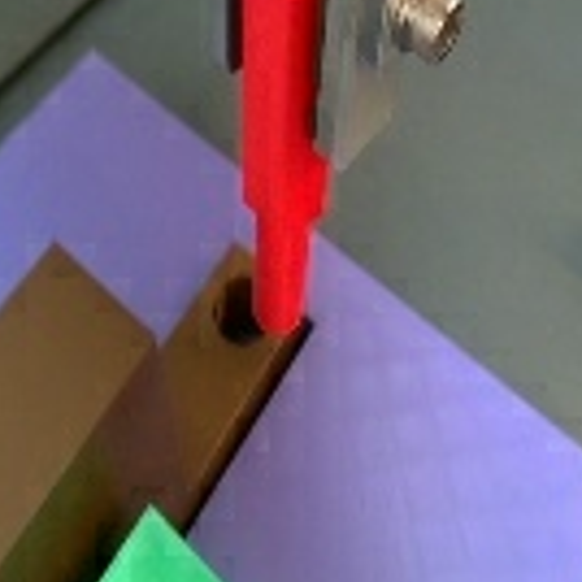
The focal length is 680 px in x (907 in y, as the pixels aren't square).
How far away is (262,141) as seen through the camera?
153mm

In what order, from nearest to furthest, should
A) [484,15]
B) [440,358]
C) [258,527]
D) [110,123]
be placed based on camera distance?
[258,527] → [440,358] → [110,123] → [484,15]

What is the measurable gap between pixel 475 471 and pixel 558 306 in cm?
11.2

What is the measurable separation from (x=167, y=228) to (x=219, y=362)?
0.051 meters

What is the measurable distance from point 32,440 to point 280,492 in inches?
3.78

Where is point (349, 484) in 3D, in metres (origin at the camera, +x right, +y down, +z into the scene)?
(0.017, 0.043, 0.210)

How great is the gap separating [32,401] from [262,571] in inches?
3.61

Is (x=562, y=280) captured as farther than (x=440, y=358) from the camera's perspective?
Yes

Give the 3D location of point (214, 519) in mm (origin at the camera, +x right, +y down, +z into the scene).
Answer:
(-23, 50, 204)

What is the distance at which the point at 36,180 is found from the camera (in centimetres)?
25.1

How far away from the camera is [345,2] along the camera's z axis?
11.6 cm

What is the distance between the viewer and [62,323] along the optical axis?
0.136 metres

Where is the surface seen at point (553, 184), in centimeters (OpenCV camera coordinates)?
(12.4, -3.8, 32.7)

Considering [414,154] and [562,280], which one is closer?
[562,280]

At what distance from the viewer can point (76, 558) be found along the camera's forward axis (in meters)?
0.144

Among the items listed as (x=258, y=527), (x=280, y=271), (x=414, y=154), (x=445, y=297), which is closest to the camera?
(x=280, y=271)

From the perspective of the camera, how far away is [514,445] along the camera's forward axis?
0.216m

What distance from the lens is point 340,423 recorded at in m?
0.217

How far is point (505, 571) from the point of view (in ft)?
0.660

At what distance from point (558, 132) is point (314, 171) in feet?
0.730

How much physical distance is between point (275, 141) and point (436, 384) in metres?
0.101

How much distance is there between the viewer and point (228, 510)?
0.672 feet
